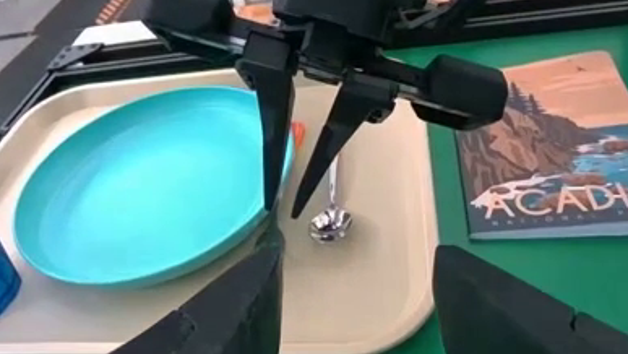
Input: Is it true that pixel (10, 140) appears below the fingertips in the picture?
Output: No.
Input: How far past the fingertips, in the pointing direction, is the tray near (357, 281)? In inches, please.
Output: Roughly 9.3in.
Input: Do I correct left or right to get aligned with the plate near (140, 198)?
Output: Easy: left.
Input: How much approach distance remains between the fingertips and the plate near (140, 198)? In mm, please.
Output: Roughly 352mm ahead of the tips.
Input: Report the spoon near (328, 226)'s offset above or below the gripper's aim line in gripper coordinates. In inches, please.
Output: Move the gripper 4.9in down.
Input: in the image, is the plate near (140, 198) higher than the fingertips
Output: Yes.
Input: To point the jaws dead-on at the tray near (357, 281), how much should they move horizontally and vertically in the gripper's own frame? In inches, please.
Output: Go 0.8in right and 5.8in down.
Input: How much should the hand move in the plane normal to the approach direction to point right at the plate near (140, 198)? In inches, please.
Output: Shift 6.7in left and 5.2in down.
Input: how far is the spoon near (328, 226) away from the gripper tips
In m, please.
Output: roughly 0.303m
